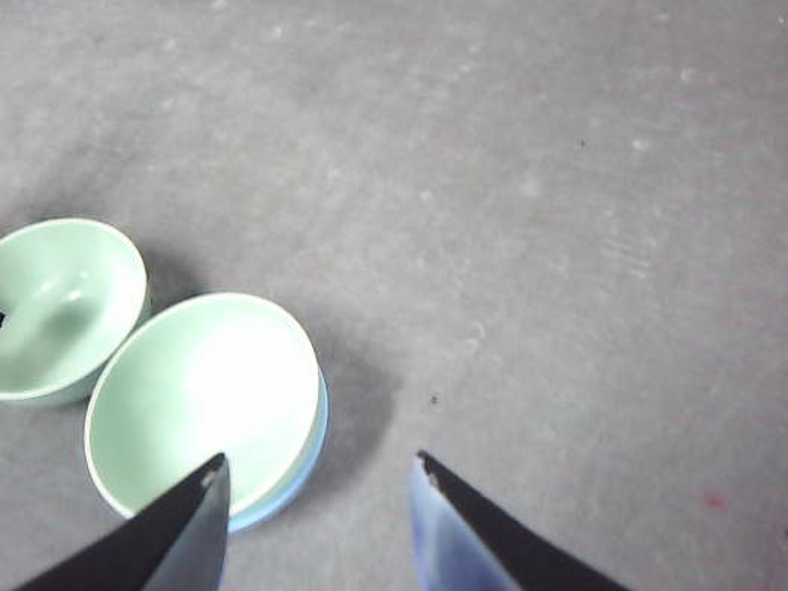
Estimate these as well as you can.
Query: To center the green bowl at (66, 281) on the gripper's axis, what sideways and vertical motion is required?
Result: 18.4 cm left and 6.4 cm down.
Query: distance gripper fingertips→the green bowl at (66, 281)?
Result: 40.4 cm.
